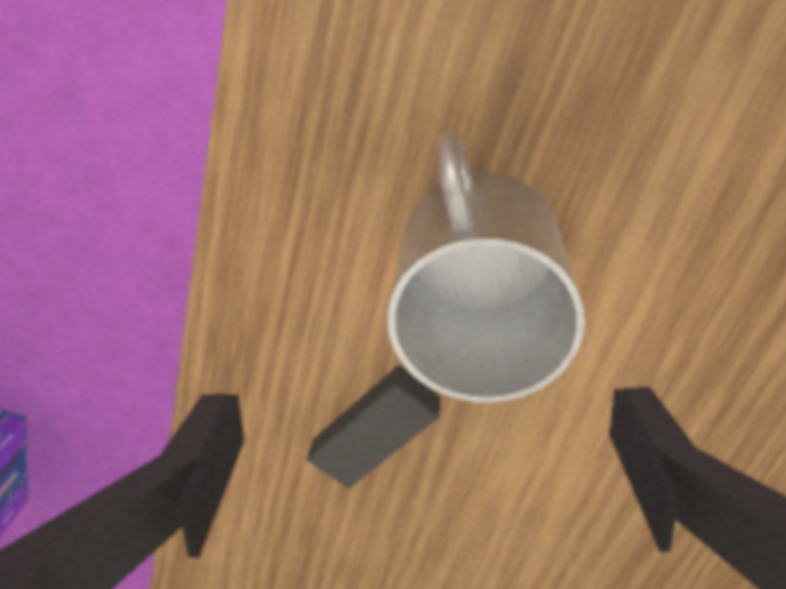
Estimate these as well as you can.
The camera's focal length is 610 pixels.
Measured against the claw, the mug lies right.
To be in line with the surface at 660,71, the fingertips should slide 12 centimetres right.
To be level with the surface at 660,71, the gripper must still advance 19 centimetres.
